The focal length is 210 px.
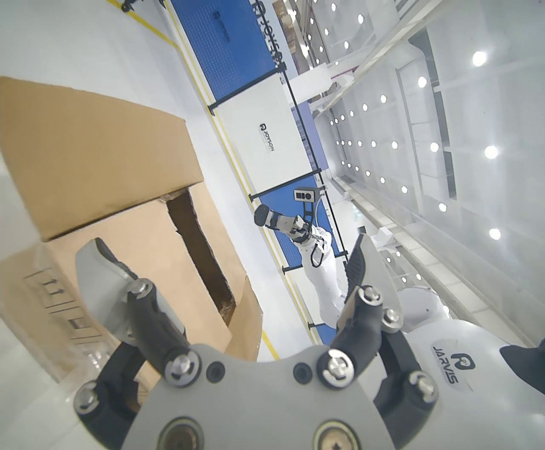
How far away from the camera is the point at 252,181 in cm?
308.5

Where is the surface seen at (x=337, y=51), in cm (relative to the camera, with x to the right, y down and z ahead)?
(212.0, -491.0, 539.4)

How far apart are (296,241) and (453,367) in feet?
1.319

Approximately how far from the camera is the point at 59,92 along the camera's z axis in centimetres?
15.8

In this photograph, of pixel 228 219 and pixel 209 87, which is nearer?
pixel 228 219

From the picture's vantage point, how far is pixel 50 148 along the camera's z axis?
5.96 inches

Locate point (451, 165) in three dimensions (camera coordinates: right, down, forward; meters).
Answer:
(4.353, -1.443, 4.410)

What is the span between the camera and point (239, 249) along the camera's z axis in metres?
2.365

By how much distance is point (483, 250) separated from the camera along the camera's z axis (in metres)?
4.342

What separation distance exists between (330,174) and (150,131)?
7649 mm

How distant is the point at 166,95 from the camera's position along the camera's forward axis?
1882 millimetres

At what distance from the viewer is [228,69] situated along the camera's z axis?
2532 mm

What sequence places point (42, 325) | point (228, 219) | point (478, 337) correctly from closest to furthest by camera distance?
point (42, 325) → point (478, 337) → point (228, 219)

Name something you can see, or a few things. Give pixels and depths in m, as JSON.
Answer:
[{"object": "box", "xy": [97, 141], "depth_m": 0.194}]

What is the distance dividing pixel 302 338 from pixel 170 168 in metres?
3.856

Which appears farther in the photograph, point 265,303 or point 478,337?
point 265,303

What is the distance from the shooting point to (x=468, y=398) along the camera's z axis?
26.1 centimetres

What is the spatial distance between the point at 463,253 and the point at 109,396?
6764mm
